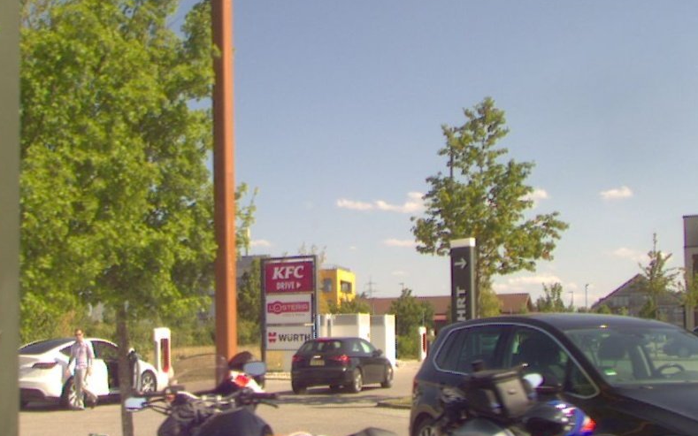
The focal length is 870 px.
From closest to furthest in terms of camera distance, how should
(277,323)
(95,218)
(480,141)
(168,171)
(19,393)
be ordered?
1. (19,393)
2. (95,218)
3. (168,171)
4. (480,141)
5. (277,323)

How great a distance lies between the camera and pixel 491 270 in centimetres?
1873

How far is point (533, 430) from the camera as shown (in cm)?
414

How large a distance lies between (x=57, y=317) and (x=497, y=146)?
14567 mm

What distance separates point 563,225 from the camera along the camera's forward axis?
1914cm

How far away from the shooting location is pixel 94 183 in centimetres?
609

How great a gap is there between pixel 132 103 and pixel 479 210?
12.4m

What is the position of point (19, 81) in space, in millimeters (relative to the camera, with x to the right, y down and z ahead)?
(-1445, -578, 3737)

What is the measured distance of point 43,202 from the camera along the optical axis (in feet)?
16.8

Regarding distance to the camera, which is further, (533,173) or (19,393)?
(533,173)

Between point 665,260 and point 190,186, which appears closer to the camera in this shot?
point 190,186

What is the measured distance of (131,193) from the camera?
5.92m

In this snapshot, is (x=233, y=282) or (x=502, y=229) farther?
(x=502, y=229)

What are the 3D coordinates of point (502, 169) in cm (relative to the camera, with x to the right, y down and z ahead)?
(315, -95, 1888)

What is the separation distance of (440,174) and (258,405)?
1526cm

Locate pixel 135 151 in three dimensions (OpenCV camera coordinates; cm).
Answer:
(-145, -44, 584)

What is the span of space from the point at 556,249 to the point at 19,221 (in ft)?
53.7

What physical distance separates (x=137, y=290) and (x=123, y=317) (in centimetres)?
46

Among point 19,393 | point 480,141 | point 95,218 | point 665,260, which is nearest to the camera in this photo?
point 19,393

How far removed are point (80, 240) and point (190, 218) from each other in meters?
1.04

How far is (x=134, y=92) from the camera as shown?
5.77 meters

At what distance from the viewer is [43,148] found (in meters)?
5.07

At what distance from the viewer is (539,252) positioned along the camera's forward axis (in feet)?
62.4
